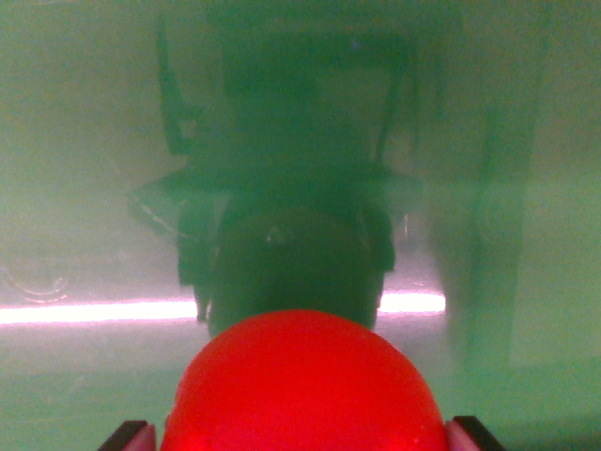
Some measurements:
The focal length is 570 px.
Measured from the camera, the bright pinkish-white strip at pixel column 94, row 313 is 0.180 metres away.
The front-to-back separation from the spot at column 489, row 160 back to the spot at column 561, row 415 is 0.031 metres.
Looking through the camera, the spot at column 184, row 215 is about 0.171 metres away.
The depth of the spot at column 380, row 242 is 0.178 metres.
